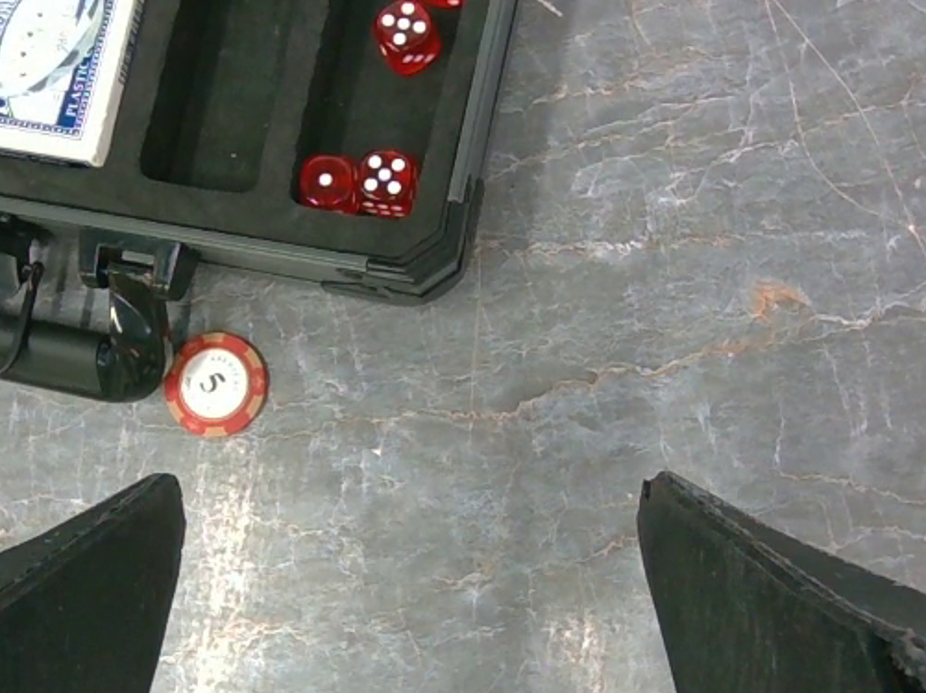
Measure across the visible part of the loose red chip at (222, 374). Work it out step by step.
Actual size ≈ 4.1 cm
Opposite edges: (193, 433), (241, 337)
Size in pixels = √((241 - 193)² + (433 - 337)²) = 107 px
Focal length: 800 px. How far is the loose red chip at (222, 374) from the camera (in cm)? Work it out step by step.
Distance = focal length × actual size / size in pixels = 800 × 4.1 / 107 = 30.7 cm
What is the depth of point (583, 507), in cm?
28.4
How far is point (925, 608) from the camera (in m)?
0.084
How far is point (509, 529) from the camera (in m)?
0.287
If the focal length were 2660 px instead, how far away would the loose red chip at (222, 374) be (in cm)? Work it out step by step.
Distance = focal length × actual size / size in pixels = 2660 × 4.1 / 107 = 101.9 cm
